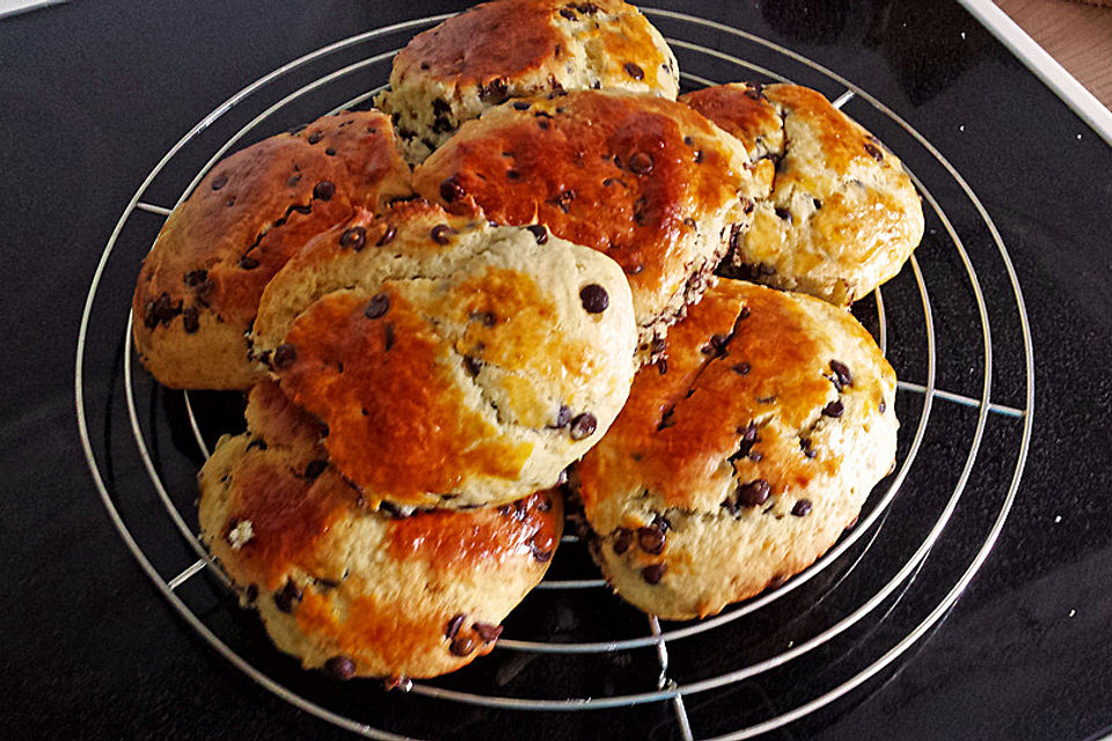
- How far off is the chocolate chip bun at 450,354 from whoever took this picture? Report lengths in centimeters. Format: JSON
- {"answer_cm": 34}
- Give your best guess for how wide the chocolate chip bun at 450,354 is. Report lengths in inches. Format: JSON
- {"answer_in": 4}
